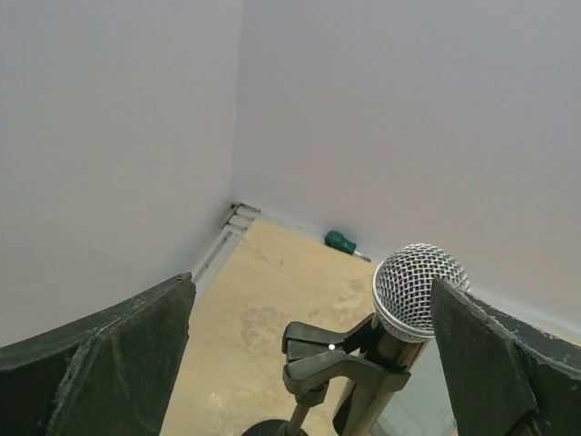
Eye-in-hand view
viewer distance to the clip at (333, 354):
9.3 in
measured depth of the spot at pixel (536, 89):
18.0 in
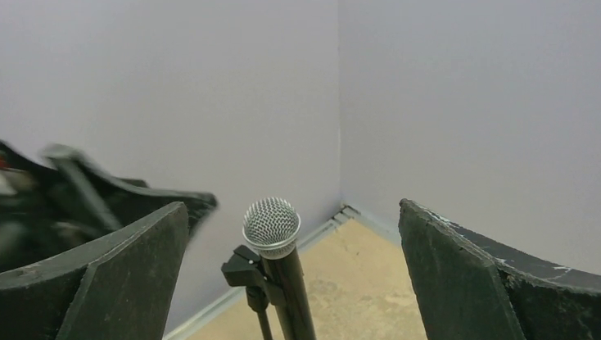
viewer distance to the microphone at (285, 275):
13.2 in
measured depth of the spot at pixel (89, 102):
17.8 in
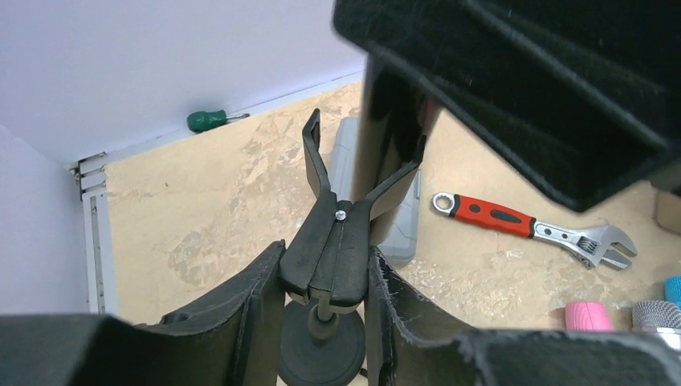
viewer distance to the red-handled wrench at (514, 221):
17.5 in
measured depth of the forked clip at (334, 241):
5.1 in
